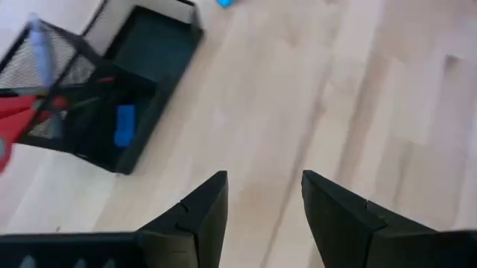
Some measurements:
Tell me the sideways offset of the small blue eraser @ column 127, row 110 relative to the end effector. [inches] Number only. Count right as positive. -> -5.8
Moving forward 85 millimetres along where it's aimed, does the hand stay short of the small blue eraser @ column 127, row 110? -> yes
